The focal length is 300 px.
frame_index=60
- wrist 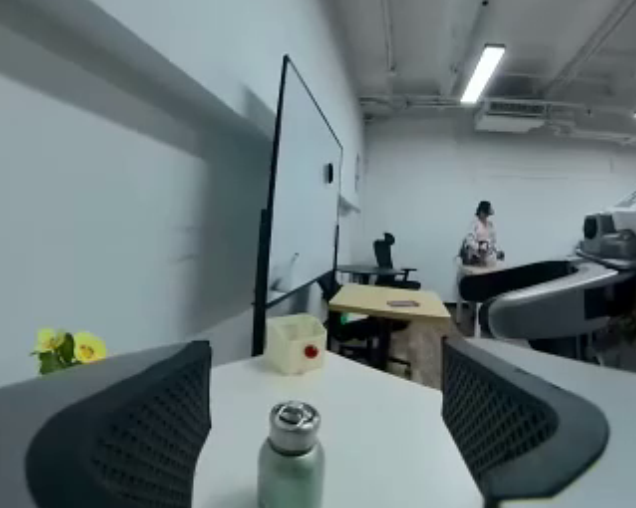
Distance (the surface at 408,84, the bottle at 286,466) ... 460.7 centimetres.
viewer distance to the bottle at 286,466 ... 29.2 centimetres.
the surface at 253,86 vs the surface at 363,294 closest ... The surface at 253,86.
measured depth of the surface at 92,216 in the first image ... 64.9 centimetres.
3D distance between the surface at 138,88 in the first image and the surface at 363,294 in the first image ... 155.1 centimetres.
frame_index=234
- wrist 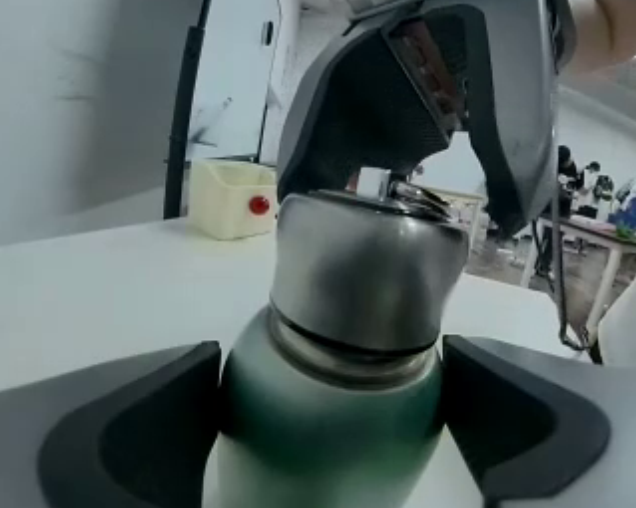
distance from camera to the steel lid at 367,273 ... 8.0 centimetres.
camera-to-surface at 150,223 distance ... 44.0 centimetres.
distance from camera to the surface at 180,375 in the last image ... 8.5 centimetres.
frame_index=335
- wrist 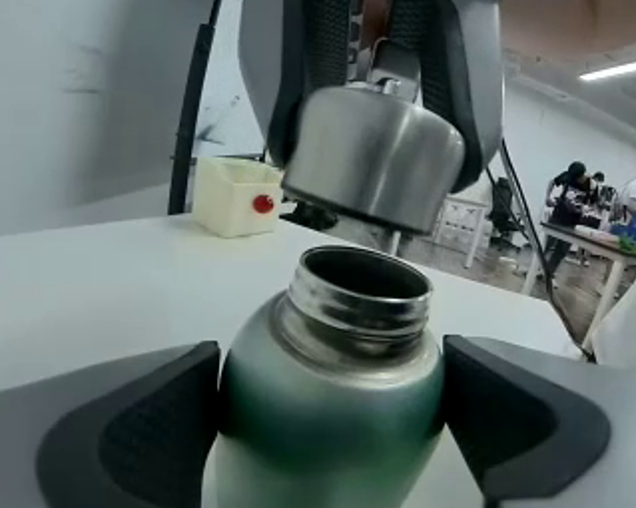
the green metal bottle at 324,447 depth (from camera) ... 8.1 centimetres.
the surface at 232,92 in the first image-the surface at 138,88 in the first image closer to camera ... The surface at 138,88 in the first image.
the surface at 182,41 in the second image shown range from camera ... 95.6 centimetres.
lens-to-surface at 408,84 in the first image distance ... 379.8 centimetres.
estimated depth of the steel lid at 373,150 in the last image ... 6.8 centimetres.
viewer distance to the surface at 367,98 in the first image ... 403.3 centimetres.
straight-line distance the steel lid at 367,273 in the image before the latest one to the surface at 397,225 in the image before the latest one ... 1.5 centimetres.
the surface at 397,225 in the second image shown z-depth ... 7.7 centimetres.
